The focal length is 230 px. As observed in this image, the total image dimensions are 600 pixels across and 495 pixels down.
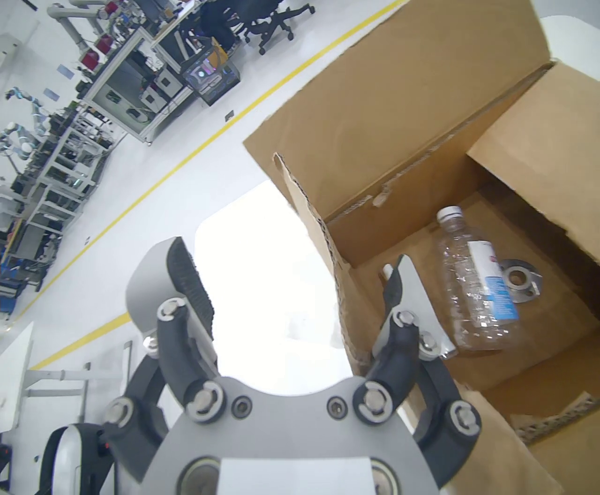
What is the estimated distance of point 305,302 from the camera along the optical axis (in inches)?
16.24

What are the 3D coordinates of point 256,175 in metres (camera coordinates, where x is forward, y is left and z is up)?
(1.605, 0.254, 0.537)

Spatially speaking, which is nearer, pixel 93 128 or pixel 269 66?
pixel 269 66

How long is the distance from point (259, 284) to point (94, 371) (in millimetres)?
1749

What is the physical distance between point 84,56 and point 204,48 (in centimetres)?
155.0

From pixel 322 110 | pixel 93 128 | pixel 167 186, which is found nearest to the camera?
pixel 322 110

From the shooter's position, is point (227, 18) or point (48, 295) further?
point (48, 295)

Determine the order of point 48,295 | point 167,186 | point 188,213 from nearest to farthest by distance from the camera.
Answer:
point 188,213 → point 167,186 → point 48,295

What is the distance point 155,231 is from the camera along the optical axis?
2.055 meters

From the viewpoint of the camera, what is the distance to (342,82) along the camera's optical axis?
216mm

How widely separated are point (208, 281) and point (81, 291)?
3010mm

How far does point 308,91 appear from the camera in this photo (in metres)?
0.221

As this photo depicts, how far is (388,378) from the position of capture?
0.067 metres

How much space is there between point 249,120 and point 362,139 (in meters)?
2.022

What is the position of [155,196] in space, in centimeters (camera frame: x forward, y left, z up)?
(232.2, 144.0, 56.7)

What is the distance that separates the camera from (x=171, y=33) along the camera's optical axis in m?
2.139

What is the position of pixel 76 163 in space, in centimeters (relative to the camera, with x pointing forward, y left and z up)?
(357.1, 368.6, 147.5)

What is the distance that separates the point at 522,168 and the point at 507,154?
0.023 metres

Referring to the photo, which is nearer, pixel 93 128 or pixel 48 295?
pixel 48 295

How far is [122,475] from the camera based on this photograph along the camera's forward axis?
4.074 feet

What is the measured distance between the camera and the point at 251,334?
447mm

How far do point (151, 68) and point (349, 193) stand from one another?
384.7cm

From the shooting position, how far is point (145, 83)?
8.423ft
